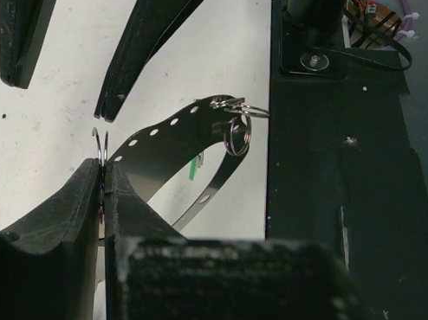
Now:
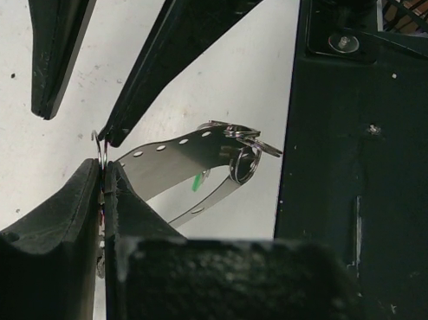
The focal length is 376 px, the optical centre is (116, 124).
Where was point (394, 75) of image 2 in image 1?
[365, 88]
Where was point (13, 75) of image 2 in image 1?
[4, 116]
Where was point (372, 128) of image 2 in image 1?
[349, 140]
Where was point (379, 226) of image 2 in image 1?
[364, 234]
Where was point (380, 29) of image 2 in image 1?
[348, 46]
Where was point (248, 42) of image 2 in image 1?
[225, 68]
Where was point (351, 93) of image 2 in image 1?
[326, 108]
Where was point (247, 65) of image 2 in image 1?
[226, 89]
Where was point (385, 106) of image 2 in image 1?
[359, 118]
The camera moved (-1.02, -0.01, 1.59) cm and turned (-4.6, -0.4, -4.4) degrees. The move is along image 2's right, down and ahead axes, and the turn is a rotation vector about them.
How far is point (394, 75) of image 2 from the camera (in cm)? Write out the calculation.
Same point in image 1: (365, 88)
Lens distortion: too large to triangulate
Depth by eye: about 37.7 cm
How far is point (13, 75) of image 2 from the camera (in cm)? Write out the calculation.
Same point in image 1: (4, 116)
Lens distortion: small
Without the rotation = (4, 116) rotated by (4.6, 0.4, 4.4) degrees = (8, 77)
Parallax in x = 8 - 13 = -5 px, too small to triangulate
Depth by eye: about 43.6 cm
